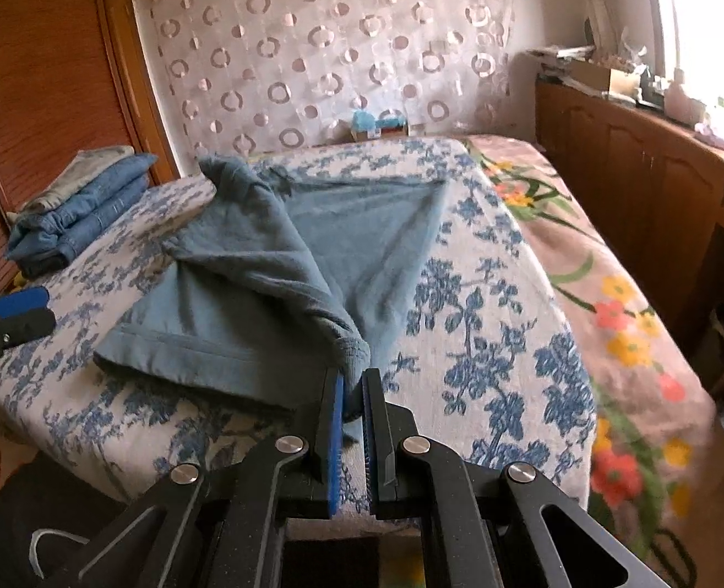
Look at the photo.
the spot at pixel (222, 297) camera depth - 20.8 cm.
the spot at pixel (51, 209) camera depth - 36.8 cm.
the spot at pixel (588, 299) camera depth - 50.1 cm.
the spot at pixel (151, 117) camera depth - 170.9 cm.
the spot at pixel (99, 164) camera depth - 46.4 cm.
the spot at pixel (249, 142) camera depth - 205.0 cm.
